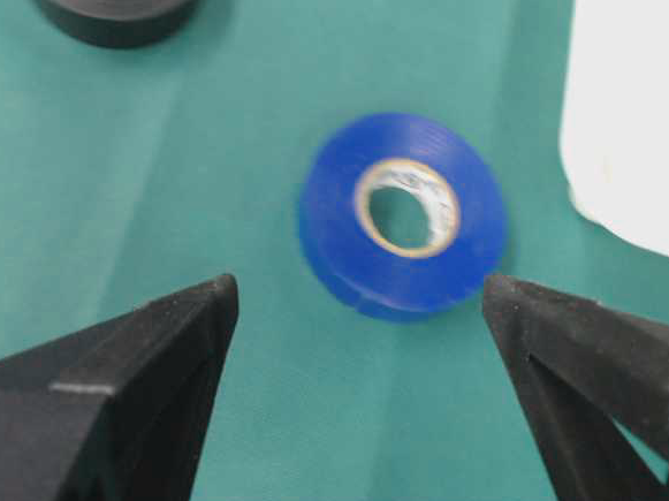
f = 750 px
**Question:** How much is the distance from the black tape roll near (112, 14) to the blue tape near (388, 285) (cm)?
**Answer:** 13.6

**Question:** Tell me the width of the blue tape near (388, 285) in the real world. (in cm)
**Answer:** 7.5

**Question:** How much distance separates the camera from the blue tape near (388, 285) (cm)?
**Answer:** 25.4

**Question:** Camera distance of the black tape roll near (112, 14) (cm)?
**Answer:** 26.3

